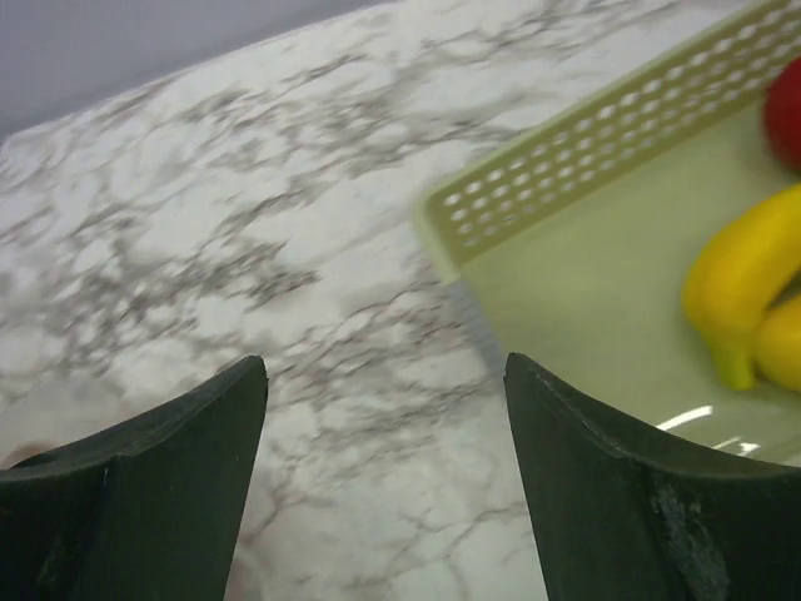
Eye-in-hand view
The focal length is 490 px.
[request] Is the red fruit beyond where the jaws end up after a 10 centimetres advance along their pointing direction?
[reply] Yes.
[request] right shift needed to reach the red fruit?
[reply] Yes.
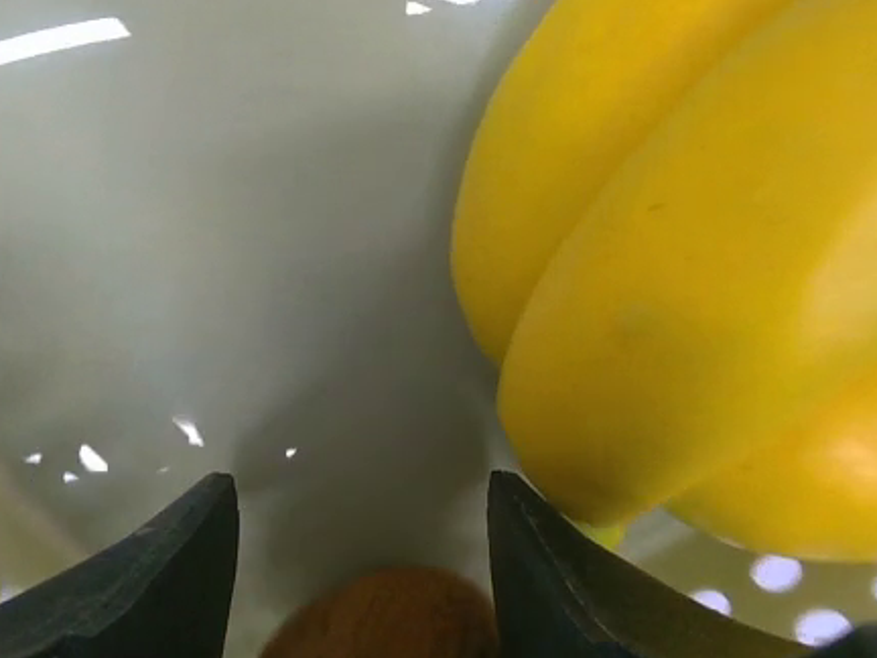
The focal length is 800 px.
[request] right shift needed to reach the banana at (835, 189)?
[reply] Yes.
